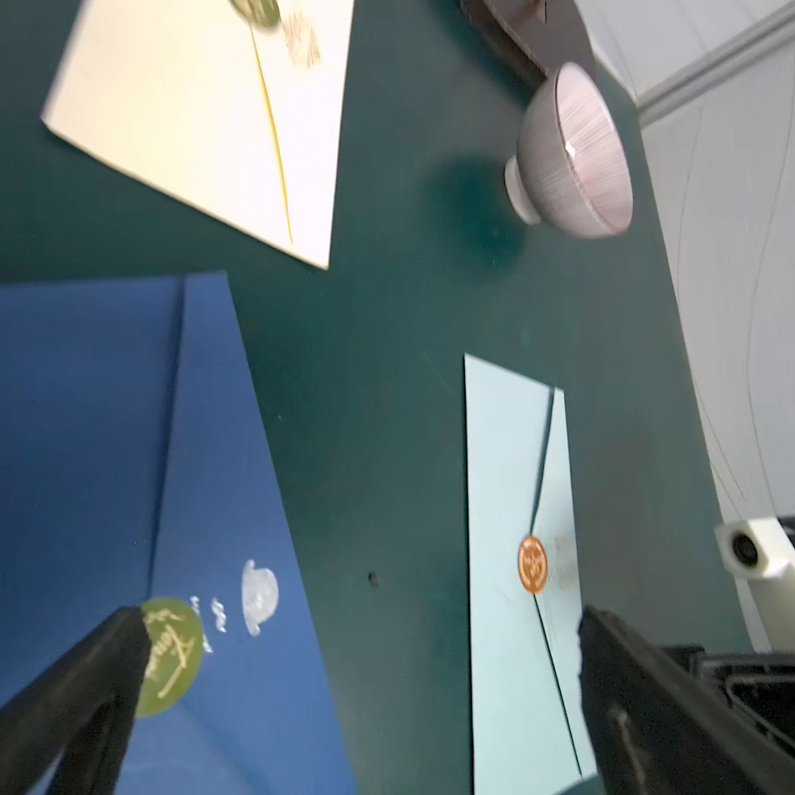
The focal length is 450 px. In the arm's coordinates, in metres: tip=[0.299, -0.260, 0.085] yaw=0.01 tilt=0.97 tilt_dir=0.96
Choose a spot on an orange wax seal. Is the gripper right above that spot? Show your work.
Orange wax seal: pixel (534, 567)
Going straight down, the gripper lands at: (223, 590)
Error right in the image ≈ 0.192 m
Error up in the image ≈ -0.006 m (measured parallel to the ground, though from here the point appears above the landing spot)
Image right, in the arm's axes = (cos(yaw), sin(yaw)) = (cos(0.01), sin(0.01)) = (1.000, 0.010)
Image up, in the arm's axes = (-sin(yaw), cos(yaw)) = (-0.010, 1.000)
Move = error right · image right + error up · image up = 0.192 · (1.000, 0.010) + (-0.006) · (-0.010, 1.000) = (0.192, -0.004) m
New position = tip + move = (0.299, -0.260) + (0.192, -0.004) = (0.491, -0.264) m
Distance to move = √(0.192² + (-0.004)²) = 0.192 m
Lined up (within 0.02 m)? 0.192 ≥ 0.02, so no
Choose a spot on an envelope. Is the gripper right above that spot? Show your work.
Envelope: pixel (534, 754)
Going straight down, the gripper lands at: (223, 590)
Error right in the image ≈ 0.179 m
Error up in the image ≈ -0.093 m
Image right, in the arm's axes = (cos(yaw), sin(yaw)) = (cos(0.01), sin(0.01)) = (1.000, 0.010)
Image up, in the arm's axes = (-sin(yaw), cos(yaw)) = (-0.010, 1.000)
Move = error right · image right + error up · image up = 0.179 · (1.000, 0.010) + (-0.093) · (-0.010, 1.000) = (0.180, -0.091) m
New position = tip + move = (0.299, -0.260) + (0.180, -0.091) = (0.479, -0.351) m
Distance to move = √(0.180² + (-0.091)²) = 0.202 m
Lined up (within 0.02 m)? 0.202 ≥ 0.02, so no
